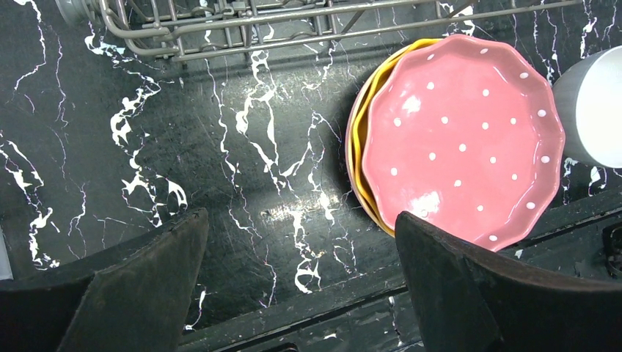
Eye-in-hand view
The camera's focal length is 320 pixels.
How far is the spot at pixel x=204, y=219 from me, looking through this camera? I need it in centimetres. 14.8
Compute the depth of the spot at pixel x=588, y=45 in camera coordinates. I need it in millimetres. 367
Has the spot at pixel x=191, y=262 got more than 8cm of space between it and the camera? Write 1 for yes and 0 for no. 1
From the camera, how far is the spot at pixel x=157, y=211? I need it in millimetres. 291
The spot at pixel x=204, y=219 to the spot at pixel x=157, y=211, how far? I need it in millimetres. 169
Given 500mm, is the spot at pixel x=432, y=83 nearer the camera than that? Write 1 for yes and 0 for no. 1
